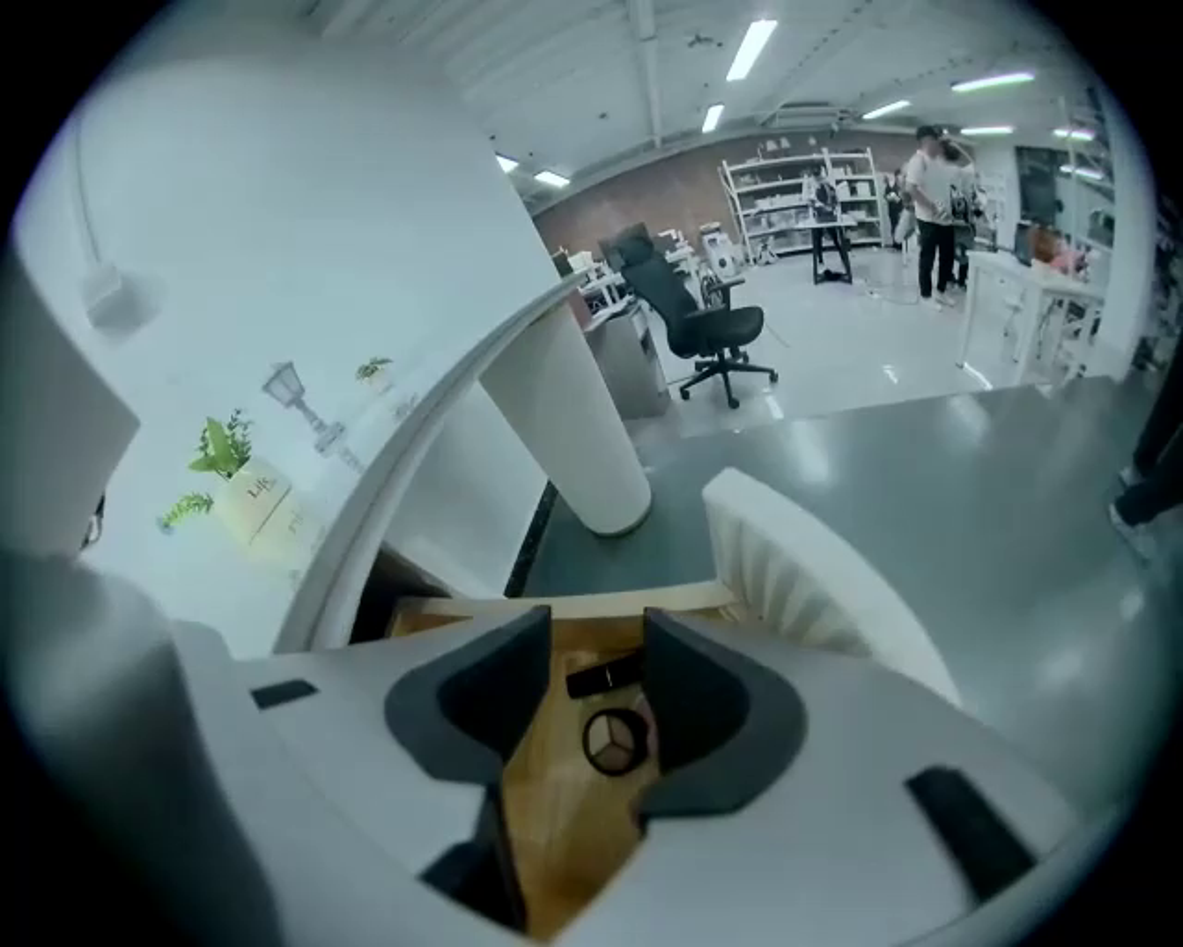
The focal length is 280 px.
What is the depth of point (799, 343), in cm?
182.4
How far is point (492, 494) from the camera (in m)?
0.862
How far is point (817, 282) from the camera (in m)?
2.564
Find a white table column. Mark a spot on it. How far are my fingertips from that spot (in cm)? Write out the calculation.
Where the fingertips would meet: pixel (580, 602), depth ≈ 10.7 cm
White table column: pixel (581, 433), depth ≈ 68.6 cm
Ahead = object depth − fingertip depth = 68.6 − 10.7 = 57.9 cm
Right of the fingertips ≈ -3.5 cm
Down from the fingertips ≈ -14.5 cm
Distance = √(ahead² + right² + down²) = √(57.9² + (-3.5)² + (-14.5)²) = 59.8 cm
